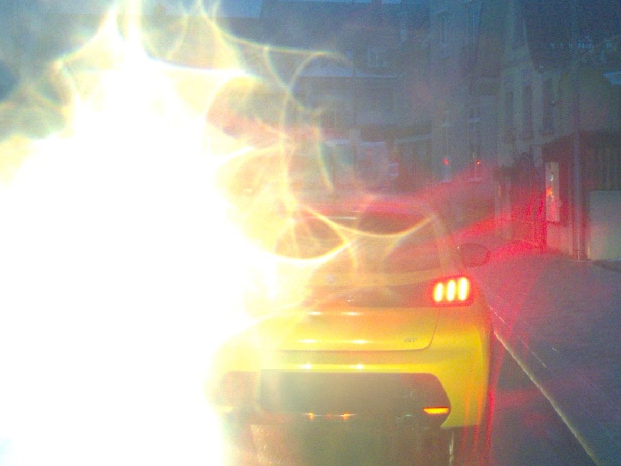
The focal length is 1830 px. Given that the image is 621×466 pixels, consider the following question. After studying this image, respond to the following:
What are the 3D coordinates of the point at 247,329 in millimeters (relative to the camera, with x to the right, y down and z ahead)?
(-305, 466, 8882)

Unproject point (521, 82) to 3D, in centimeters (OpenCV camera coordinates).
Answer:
(558, -395, 4829)

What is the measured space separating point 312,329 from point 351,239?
1.67 feet

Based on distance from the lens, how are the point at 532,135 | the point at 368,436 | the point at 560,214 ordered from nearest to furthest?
the point at 368,436
the point at 560,214
the point at 532,135

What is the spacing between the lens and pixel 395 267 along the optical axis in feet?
29.1

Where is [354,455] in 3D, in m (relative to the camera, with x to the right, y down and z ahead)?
(0.21, 1.05, 8.74)

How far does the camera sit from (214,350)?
8894 millimetres

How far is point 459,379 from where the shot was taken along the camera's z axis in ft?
28.8

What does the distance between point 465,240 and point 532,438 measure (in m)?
1.09

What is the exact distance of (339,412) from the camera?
876 cm

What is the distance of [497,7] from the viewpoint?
158 feet

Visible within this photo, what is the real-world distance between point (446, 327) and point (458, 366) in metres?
0.19

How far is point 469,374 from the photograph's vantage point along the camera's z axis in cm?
883

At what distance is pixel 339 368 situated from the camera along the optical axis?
8799 mm

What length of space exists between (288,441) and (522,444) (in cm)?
112

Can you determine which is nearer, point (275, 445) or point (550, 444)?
point (275, 445)

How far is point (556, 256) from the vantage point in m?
30.9

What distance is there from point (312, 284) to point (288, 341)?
0.99 ft

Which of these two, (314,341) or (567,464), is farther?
(567,464)

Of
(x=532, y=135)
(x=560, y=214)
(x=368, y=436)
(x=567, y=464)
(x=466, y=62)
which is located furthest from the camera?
(x=466, y=62)

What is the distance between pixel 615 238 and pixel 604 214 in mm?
470

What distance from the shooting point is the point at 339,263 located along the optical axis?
347 inches

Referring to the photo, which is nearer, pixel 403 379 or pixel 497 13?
pixel 403 379
